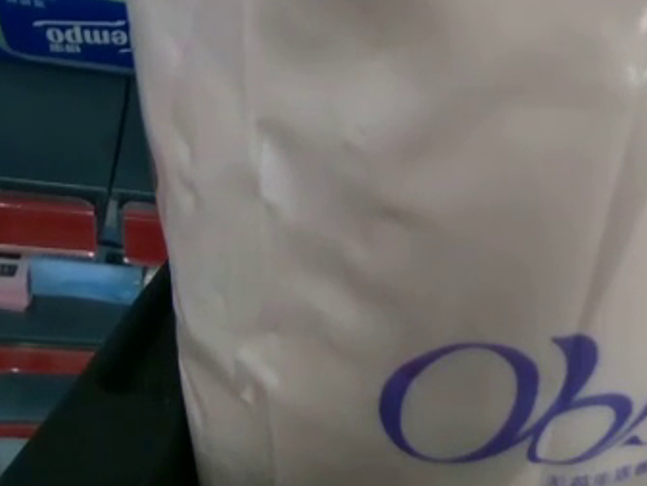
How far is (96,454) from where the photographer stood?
0.250 feet

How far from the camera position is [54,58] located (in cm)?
38.2

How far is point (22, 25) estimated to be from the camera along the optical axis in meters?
0.356

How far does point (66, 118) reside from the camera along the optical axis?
0.389 metres

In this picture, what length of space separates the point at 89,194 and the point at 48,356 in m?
0.444

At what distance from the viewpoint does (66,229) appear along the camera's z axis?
380 millimetres

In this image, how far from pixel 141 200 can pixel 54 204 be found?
0.046m

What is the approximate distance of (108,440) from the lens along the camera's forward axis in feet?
0.255

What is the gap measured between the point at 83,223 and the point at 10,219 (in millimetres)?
39

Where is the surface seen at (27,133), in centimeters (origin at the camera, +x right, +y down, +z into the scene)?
(-17.0, -6.3, 38.2)

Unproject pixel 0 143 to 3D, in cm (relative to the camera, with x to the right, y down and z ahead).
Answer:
(-18.2, -5.7, 37.7)

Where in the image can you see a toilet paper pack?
[540, 171]

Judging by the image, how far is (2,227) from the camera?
0.378 meters

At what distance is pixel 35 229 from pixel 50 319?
40.6 centimetres

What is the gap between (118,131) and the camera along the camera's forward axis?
392 millimetres
